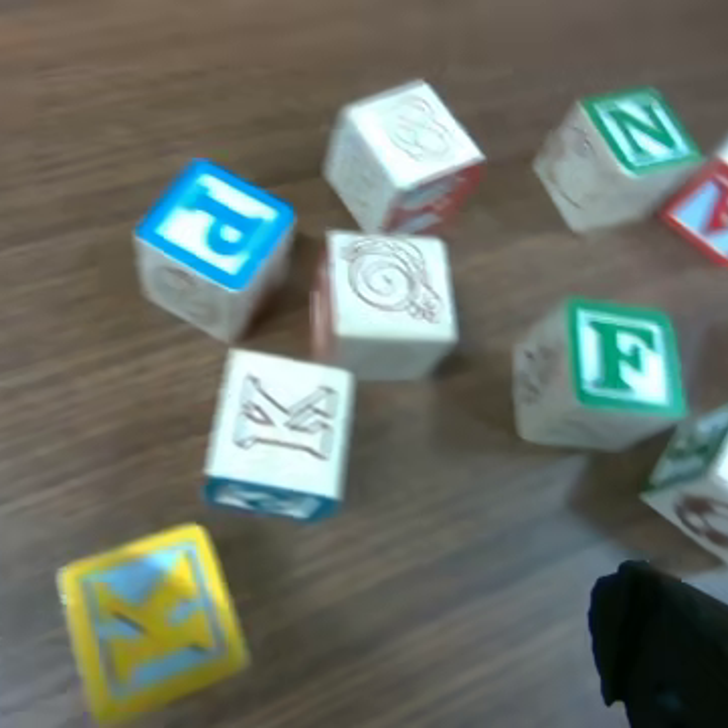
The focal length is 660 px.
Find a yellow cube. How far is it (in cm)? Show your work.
Location: (152, 619)
Edge pixels: (73, 649), (229, 597)
Apparent span = √((229 - 73)² + (649 - 597)²) = 164 px
True span ≈ 3.1 cm
Depth = focal length × true span / apparent span = 660 × 3.1 / 164 = 12.5 cm
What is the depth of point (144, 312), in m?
0.190
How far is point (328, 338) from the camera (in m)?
0.171
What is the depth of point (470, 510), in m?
0.178
